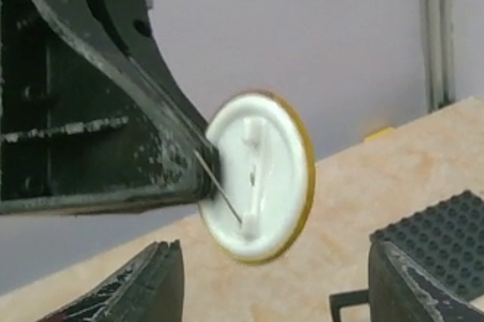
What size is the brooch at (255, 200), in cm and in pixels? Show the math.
Actual size ≈ 4.2 cm
Edge pixels: (248, 262), (268, 93)
Size in pixels = √((268 - 248)² + (262 - 93)²) = 170 px
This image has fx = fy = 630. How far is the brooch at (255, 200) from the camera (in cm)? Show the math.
Distance = focal length × actual size / size in pixels = 630 × 4.2 / 170 = 15.6 cm
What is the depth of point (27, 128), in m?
0.202
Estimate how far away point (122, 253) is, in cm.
70.9
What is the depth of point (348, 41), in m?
0.832
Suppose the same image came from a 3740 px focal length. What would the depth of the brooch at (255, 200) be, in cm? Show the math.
Distance = focal length × actual size / size in pixels = 3740 × 4.2 / 170 = 92.4 cm
